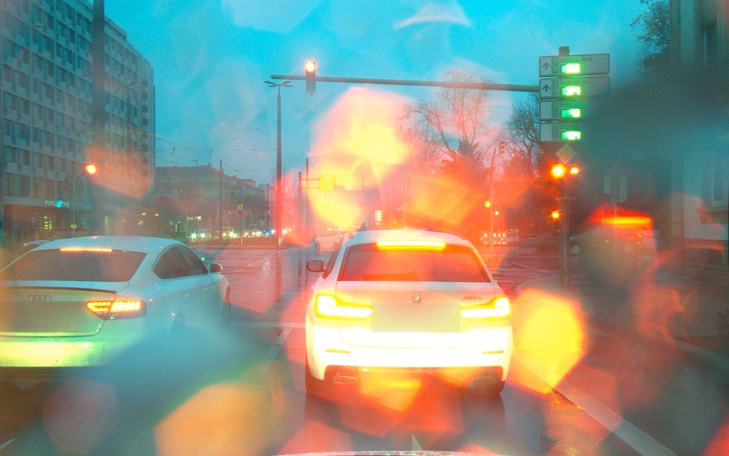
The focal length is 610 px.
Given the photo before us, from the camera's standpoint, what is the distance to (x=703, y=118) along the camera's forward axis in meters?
17.1

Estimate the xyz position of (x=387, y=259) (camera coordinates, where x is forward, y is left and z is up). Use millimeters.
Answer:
(4903, -138, -268)

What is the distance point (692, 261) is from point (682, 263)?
43cm

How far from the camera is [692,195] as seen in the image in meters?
17.7

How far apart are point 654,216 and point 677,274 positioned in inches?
119

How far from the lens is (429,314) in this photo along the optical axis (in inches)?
190

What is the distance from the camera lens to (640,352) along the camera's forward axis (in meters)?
8.02

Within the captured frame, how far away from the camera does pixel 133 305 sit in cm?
516

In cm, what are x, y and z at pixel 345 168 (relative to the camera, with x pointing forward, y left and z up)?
(6921, 283, 601)

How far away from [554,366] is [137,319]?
3.40m

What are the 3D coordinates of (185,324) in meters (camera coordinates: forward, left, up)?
(5.87, 1.77, -0.91)

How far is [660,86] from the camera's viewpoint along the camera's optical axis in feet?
51.1

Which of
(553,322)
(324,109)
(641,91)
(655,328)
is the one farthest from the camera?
(324,109)

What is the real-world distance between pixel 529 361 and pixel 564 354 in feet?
0.88

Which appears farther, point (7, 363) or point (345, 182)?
point (345, 182)

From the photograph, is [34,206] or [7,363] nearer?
[7,363]

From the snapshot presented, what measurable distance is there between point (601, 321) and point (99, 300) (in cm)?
810

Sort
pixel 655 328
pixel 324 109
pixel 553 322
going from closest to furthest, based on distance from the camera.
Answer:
pixel 553 322 → pixel 655 328 → pixel 324 109

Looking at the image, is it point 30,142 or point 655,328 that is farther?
point 30,142

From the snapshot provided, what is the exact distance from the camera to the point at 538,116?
54.1 ft

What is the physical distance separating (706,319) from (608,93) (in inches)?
322

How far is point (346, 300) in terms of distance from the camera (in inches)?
190

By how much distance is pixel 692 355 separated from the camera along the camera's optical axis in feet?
25.0
